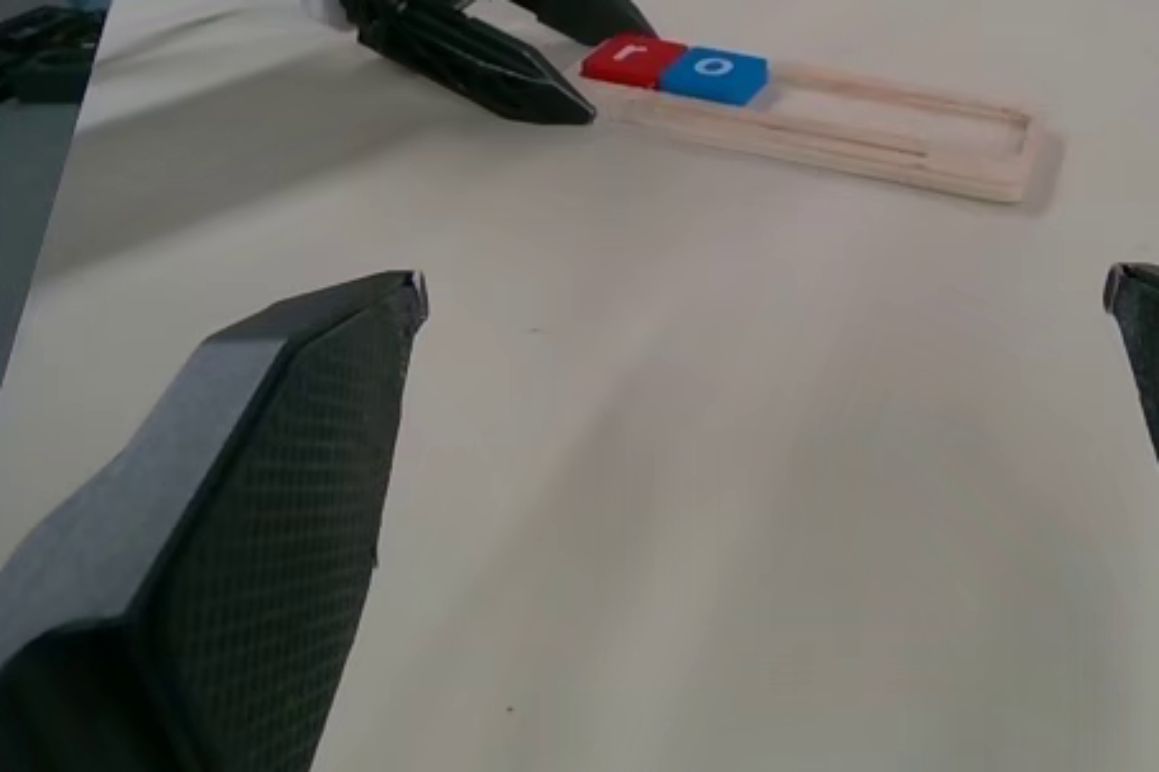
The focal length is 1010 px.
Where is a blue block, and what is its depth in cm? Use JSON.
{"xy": [704, 75], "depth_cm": 36.6}
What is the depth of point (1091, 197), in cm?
31.0
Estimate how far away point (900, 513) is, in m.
0.205
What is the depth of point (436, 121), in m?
0.373
